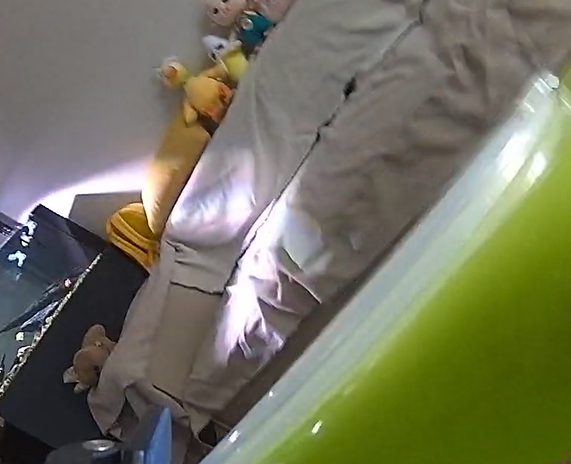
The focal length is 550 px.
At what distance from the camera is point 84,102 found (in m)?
1.915

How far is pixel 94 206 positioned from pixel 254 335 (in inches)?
45.76

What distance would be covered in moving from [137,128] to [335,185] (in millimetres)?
1074

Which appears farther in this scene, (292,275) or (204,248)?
(204,248)

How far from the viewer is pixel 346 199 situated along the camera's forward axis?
42.30 inches

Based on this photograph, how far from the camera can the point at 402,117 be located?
99.8 centimetres

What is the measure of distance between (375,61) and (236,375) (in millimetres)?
886

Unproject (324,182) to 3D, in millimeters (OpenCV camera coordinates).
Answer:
(84, -105, 1174)

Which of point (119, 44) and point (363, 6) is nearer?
point (363, 6)

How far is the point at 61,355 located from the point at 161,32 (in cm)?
110.7

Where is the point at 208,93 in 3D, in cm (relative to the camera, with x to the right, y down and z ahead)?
(-23.6, -44.4, 173.4)

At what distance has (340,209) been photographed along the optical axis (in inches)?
42.72

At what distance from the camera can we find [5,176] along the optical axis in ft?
6.933

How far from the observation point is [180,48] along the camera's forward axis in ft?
5.829

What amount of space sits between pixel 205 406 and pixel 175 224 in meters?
0.701

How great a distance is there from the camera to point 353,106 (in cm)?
127.3

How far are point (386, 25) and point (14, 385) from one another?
1.461 meters

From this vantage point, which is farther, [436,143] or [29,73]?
[29,73]

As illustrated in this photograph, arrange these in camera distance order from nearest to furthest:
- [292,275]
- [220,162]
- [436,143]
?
1. [436,143]
2. [292,275]
3. [220,162]

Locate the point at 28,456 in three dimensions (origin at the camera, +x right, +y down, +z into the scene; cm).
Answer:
(-73.5, 64.1, 138.8)

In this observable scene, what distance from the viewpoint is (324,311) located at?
1152 millimetres

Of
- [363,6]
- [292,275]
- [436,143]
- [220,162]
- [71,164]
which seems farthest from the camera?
[71,164]

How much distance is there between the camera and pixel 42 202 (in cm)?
214.6
